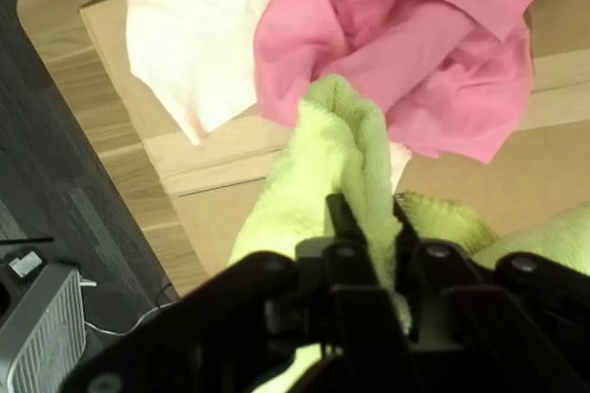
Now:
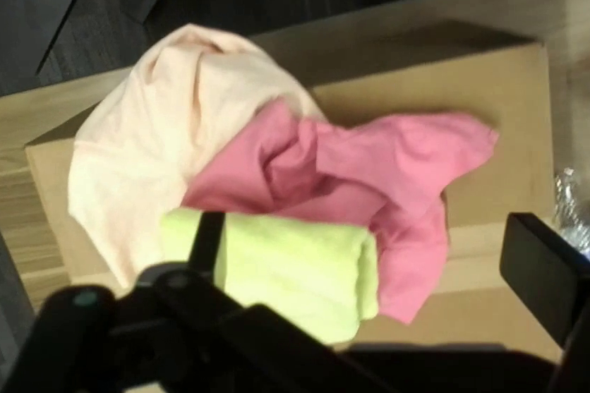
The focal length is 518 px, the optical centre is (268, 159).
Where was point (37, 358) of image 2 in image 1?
on the gripper
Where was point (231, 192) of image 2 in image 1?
[297, 32]
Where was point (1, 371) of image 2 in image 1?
[97, 251]
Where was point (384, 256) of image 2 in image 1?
[460, 94]
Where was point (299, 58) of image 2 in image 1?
out of view
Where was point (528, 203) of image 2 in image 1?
out of view
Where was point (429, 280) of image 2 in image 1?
[510, 116]
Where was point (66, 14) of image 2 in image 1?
out of view
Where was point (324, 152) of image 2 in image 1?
out of view
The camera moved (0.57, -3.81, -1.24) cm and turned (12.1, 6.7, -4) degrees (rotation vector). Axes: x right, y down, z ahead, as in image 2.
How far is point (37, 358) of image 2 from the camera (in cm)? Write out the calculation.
In image 1: it moves with the camera, so can't triangulate
Depth ≈ 9.0 cm
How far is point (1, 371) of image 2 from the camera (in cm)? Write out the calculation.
In image 1: (97, 251)
Lens distortion: small
Without the rotation = (97, 251) rotated by (-12.1, -6.7, 4) degrees = (2, 362)
Parallax in y = 362 - 371 = -9 px, too small to triangulate
Depth ≈ 187.4 cm
